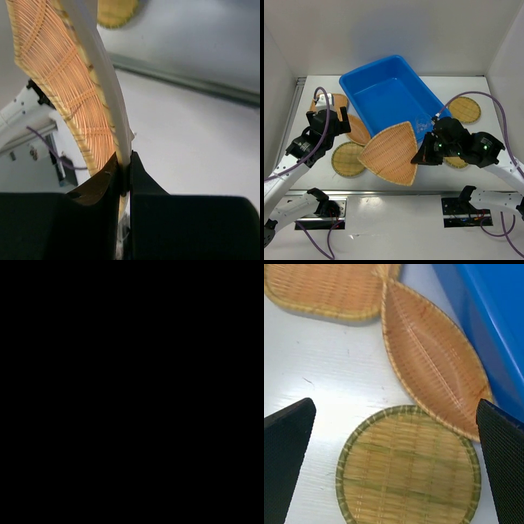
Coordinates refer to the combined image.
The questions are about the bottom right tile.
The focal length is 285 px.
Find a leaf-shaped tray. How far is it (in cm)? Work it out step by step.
Location: (431, 366)
Edges: (400, 381), (464, 335)
Size in pixels = sqrt((464 - 400)**2 + (381 - 335)**2) = 79 px
Actual size ~ 10.6 cm
Distance = focal length * actual size / size in pixels = 285 * 10.6 / 79 = 38.2 cm
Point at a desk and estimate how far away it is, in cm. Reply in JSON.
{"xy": [268, 369], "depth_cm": 39.0}
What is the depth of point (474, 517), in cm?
35.3
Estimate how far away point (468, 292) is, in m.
0.280
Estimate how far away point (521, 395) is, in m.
0.253
